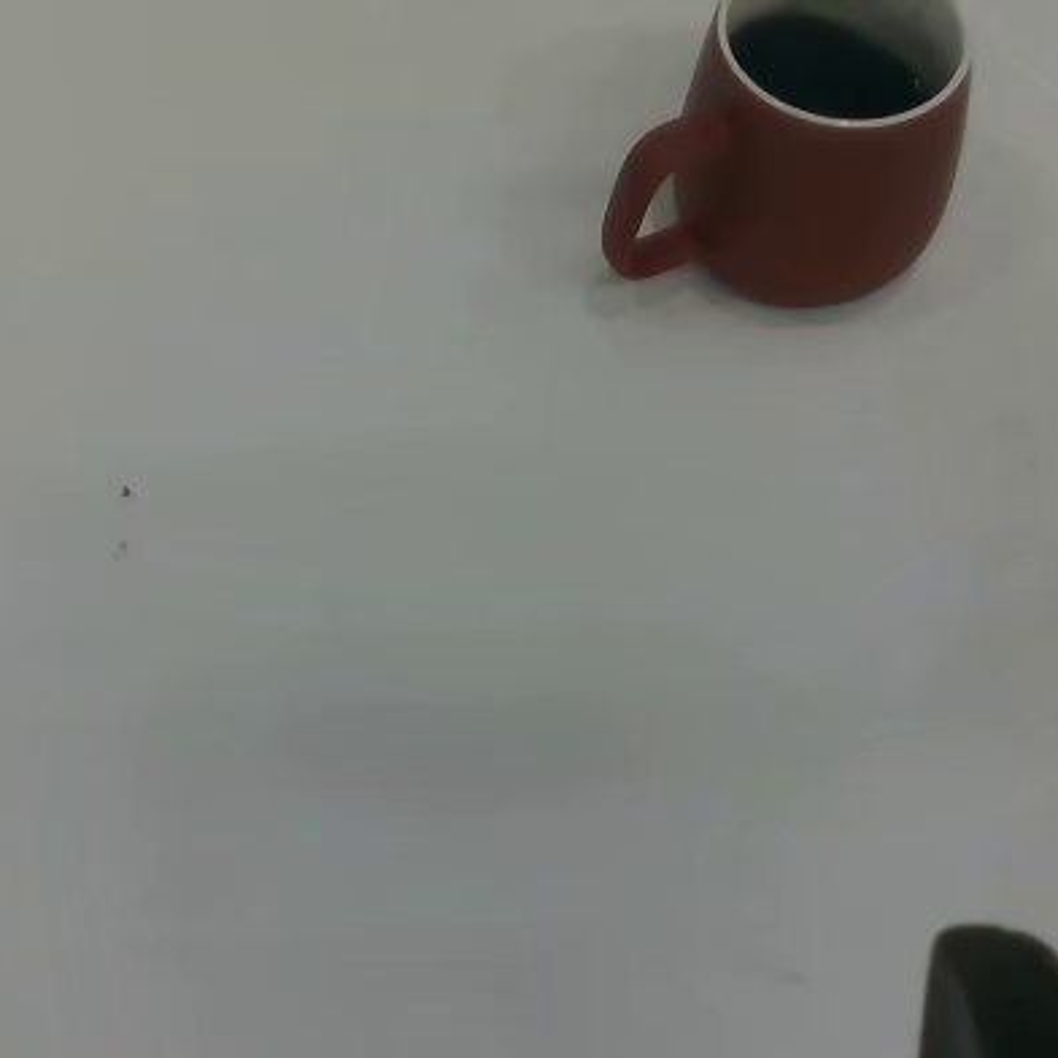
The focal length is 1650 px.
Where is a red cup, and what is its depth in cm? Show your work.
Position in the image: (821, 176)
Endpoints: (630, 153), (959, 153)
Apparent span = 959 - 630 = 329 px
True span ≈ 10.8 cm
Depth = focal length * true span / apparent span = 1650 * 10.8 / 329 = 54.2 cm
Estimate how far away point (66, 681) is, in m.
0.521
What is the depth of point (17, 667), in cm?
52.3
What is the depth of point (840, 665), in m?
0.520
